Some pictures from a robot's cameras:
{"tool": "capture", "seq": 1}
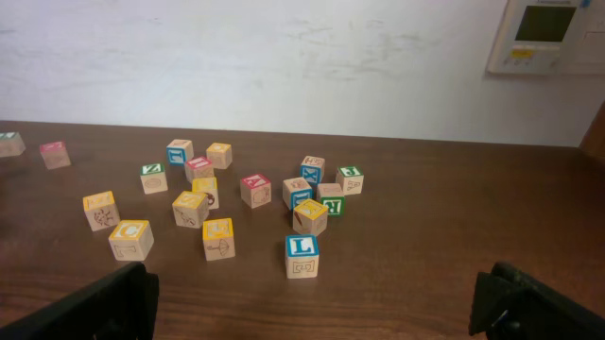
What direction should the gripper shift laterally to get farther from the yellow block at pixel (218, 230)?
right
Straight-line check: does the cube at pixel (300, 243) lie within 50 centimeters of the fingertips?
yes
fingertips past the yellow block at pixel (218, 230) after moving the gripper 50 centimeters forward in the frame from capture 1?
yes
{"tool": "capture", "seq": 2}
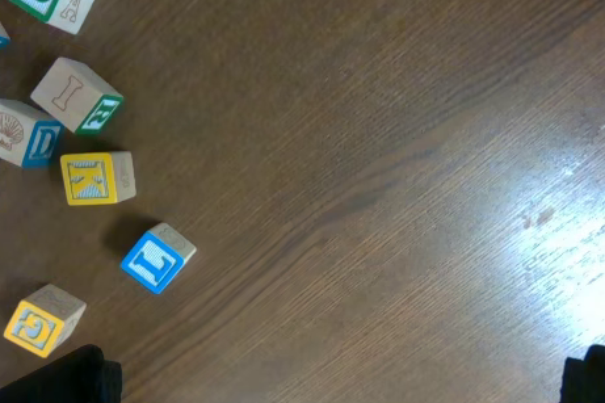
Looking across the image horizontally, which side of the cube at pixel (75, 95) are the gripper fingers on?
right
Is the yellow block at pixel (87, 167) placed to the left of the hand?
yes
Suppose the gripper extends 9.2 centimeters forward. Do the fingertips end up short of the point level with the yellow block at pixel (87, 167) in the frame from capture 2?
yes
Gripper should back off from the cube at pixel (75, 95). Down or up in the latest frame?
down
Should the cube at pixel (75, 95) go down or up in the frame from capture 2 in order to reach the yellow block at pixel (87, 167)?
down
